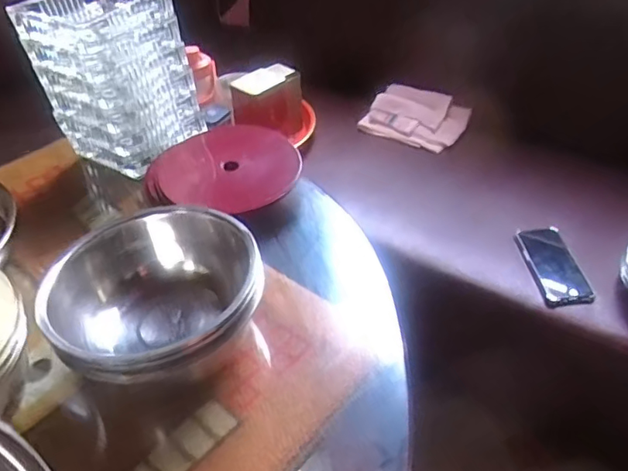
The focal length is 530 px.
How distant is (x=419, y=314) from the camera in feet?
3.335

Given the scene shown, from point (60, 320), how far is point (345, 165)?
0.755 metres

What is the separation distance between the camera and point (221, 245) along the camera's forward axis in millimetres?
516

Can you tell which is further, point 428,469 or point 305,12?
point 305,12

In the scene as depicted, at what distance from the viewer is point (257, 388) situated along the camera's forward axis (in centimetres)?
50.7

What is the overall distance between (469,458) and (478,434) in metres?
0.054

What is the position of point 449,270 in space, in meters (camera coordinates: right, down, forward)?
(0.245, 0.064, 0.955)

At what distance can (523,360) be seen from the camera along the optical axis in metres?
0.906

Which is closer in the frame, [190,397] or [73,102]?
[190,397]

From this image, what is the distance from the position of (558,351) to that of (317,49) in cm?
80.5

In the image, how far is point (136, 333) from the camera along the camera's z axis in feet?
1.723

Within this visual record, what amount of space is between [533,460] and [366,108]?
80.9 centimetres

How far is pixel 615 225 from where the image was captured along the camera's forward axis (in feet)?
2.942

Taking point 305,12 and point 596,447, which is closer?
point 596,447

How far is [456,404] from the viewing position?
3.354ft

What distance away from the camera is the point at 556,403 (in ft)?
3.008

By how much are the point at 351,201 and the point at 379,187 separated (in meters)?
0.070

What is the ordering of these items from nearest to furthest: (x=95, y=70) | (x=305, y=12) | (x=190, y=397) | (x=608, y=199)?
(x=190, y=397) → (x=95, y=70) → (x=608, y=199) → (x=305, y=12)

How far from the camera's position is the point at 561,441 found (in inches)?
38.45

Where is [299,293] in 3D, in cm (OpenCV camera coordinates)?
(-1.6, 6.4, 58.8)

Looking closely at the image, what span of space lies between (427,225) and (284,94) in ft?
1.317

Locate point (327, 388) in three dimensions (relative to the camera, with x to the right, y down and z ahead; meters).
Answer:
(0.013, 0.142, 0.497)

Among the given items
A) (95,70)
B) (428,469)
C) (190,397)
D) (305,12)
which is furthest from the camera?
(305,12)
